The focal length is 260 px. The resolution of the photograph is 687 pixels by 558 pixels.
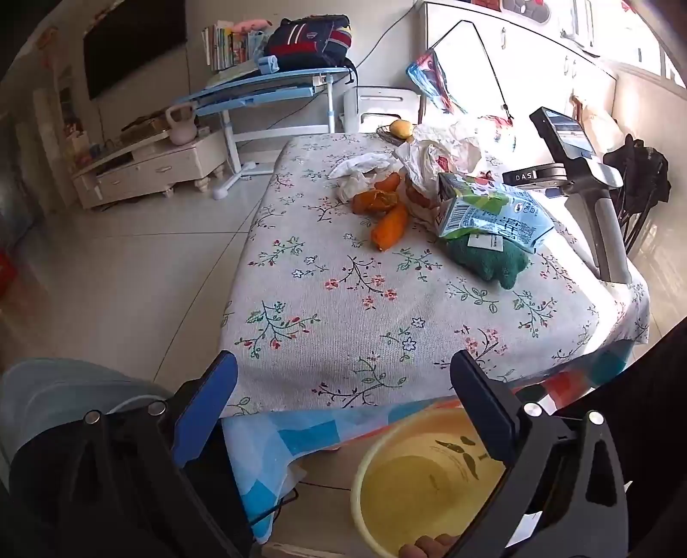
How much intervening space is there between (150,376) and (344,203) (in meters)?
0.73

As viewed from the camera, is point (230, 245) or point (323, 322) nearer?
point (323, 322)

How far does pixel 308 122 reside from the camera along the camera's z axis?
1.29m

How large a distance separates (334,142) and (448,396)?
45.2 cm

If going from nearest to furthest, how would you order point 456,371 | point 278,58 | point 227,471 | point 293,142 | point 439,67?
point 456,371, point 227,471, point 293,142, point 278,58, point 439,67

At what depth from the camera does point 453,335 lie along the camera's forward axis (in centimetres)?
16.2

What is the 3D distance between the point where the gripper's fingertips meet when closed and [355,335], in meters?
0.04

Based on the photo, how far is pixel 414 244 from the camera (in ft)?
0.77

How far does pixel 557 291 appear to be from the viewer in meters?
0.18

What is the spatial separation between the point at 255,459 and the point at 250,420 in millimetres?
44

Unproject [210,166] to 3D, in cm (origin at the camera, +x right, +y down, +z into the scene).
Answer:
(-74.9, -64.2, 128.6)

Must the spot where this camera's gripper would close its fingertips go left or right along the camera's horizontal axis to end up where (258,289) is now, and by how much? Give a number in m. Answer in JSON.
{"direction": "left", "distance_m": 0.064}

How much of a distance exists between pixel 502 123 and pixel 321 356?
1.34 metres

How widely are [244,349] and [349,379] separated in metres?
0.07

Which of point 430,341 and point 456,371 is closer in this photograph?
point 456,371

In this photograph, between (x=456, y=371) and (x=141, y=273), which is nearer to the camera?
(x=456, y=371)

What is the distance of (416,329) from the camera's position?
16.8cm

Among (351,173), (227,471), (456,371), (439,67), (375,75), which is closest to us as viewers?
(456,371)

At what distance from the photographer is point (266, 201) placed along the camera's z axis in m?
0.30

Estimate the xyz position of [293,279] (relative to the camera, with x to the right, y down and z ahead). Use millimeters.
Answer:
(-38, 0, 206)

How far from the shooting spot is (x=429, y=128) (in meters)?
0.23

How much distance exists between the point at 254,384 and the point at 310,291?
79 mm

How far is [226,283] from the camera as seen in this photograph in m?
0.82

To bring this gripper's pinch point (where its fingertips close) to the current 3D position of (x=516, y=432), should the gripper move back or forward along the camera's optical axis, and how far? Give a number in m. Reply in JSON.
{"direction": "back", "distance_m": 0.076}

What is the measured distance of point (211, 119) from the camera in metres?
1.22

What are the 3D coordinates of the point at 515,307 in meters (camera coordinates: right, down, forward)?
(0.135, 0.022, 0.175)

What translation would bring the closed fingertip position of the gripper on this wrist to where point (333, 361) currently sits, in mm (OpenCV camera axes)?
(-5, 15, 27)
